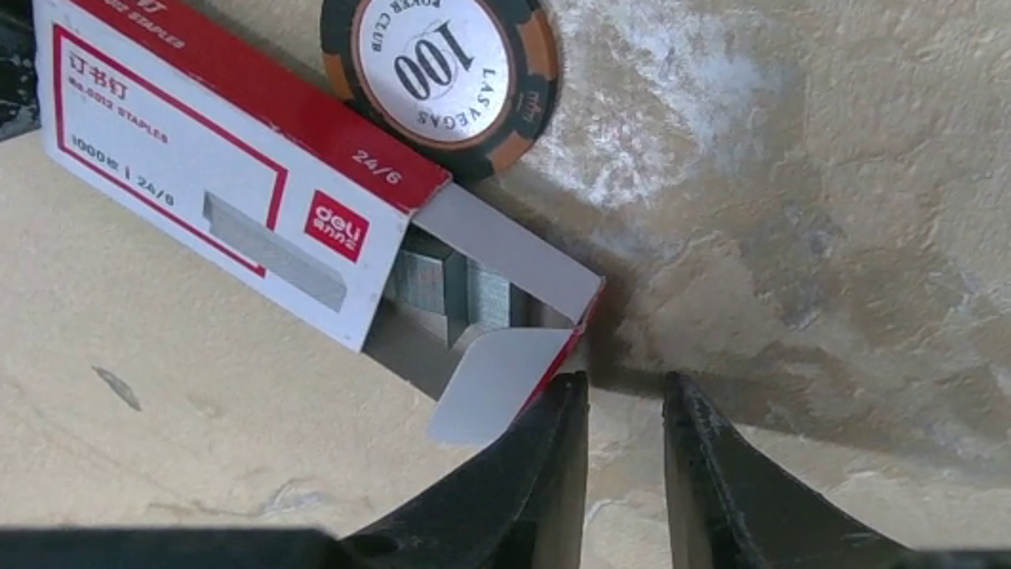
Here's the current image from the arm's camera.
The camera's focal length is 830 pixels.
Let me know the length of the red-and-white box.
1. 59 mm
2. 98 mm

2. 98 mm

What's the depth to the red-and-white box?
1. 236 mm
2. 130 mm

2. 130 mm

